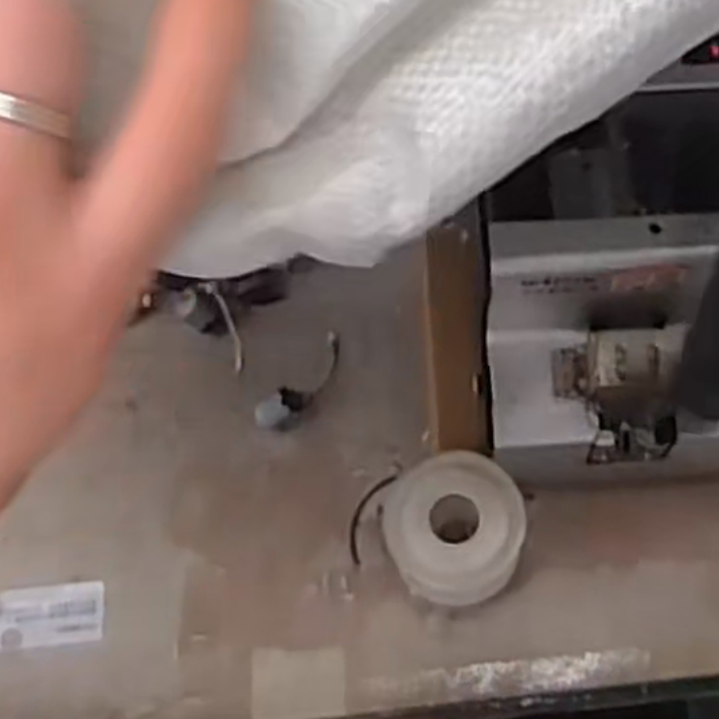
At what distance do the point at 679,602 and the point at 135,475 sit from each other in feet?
0.95

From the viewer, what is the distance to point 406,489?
0.46m

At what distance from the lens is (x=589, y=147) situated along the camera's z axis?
46.0cm

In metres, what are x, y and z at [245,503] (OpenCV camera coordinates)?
(-0.059, 0.075, 0.538)

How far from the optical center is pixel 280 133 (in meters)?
0.23

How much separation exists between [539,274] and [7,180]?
0.27m

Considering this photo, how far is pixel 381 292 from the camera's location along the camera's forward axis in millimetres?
575

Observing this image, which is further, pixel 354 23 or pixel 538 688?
pixel 538 688

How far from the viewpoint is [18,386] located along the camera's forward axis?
20.9cm

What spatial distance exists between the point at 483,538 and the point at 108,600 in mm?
199

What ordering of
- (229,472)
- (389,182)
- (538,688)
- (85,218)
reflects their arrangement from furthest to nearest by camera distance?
1. (229,472)
2. (538,688)
3. (389,182)
4. (85,218)

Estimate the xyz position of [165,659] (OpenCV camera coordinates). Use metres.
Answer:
(-0.094, 0.147, 0.508)

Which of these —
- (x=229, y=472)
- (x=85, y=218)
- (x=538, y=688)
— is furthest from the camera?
(x=229, y=472)

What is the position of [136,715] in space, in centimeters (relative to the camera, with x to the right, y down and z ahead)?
(-10.6, 17.1, 49.7)

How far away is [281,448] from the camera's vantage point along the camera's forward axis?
548 mm

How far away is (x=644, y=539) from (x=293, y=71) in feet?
1.19

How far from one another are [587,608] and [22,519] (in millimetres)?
293

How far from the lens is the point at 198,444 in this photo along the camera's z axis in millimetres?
555

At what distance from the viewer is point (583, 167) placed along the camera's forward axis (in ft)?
1.51

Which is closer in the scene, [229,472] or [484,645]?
[484,645]

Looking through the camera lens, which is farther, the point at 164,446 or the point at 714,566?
the point at 164,446

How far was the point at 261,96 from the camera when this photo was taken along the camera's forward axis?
0.735 feet

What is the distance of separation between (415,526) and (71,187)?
0.29m
